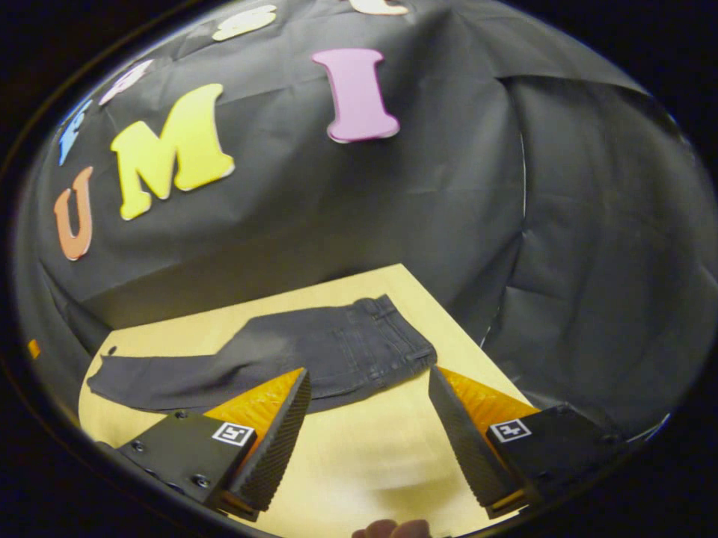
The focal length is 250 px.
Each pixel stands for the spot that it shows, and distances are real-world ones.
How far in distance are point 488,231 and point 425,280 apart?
258 mm

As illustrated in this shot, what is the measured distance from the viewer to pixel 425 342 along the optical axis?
33.6 centimetres

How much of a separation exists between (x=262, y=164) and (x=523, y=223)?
30.35 inches

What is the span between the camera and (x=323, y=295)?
0.54m

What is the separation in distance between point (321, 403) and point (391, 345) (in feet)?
0.47

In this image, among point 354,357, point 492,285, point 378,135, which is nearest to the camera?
point 354,357

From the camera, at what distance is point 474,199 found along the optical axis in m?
0.58

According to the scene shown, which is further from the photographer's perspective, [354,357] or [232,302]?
[232,302]

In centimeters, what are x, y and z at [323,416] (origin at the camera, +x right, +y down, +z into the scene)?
(-4.7, 21.3, 25.0)

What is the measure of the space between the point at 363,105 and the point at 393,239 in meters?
0.37

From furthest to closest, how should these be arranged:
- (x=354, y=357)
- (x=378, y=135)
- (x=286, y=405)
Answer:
1. (x=378, y=135)
2. (x=354, y=357)
3. (x=286, y=405)

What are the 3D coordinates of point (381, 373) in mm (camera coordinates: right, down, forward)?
(29, 154, 281)

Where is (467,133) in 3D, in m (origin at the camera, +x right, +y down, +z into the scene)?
(0.272, -0.396, 0.473)

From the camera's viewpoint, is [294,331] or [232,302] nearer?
[294,331]

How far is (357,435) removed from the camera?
21.7cm

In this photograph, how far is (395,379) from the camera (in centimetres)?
27.8

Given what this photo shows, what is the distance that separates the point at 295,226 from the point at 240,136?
0.898 ft

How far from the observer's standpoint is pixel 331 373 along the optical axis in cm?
29.8

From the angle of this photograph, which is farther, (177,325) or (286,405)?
(177,325)

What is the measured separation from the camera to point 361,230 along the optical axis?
1.823ft

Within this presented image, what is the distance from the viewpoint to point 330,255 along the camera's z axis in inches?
22.29

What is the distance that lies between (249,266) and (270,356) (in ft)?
0.87

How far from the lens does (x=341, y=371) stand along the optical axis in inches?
11.83
